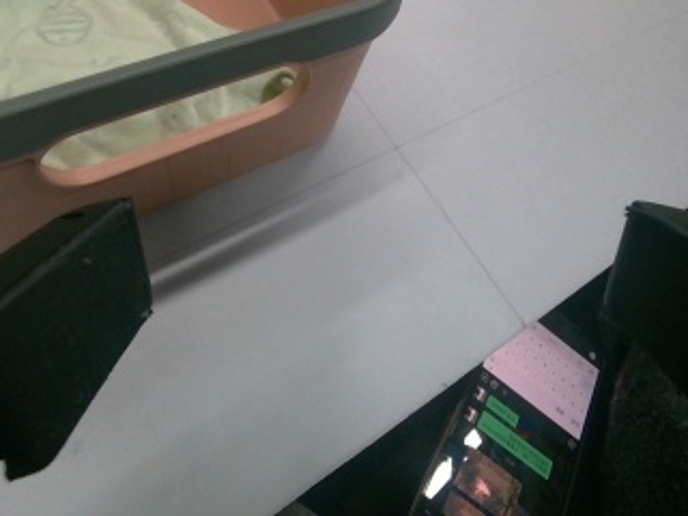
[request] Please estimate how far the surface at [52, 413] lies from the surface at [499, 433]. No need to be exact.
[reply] about 23 cm
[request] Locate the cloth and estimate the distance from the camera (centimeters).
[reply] [52, 48], 18 cm
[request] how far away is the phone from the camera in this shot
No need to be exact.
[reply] about 25 cm
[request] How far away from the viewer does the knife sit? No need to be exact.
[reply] no knife in view
